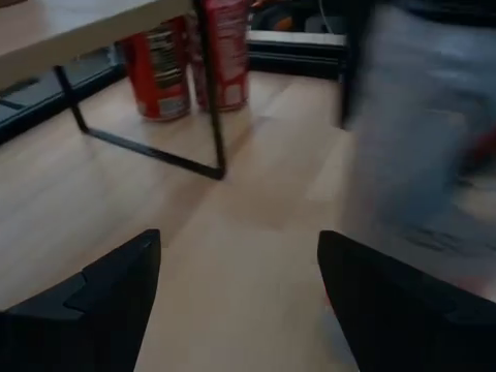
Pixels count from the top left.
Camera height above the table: 0.17 m
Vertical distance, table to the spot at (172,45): 0.08 m
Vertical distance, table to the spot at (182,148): 0.00 m
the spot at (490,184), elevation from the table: 0.10 m
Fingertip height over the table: 0.09 m
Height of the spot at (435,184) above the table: 0.10 m
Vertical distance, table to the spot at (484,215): 0.09 m
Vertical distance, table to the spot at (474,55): 0.14 m
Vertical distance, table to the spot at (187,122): 0.00 m
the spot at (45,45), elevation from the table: 0.14 m
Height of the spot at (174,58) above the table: 0.07 m
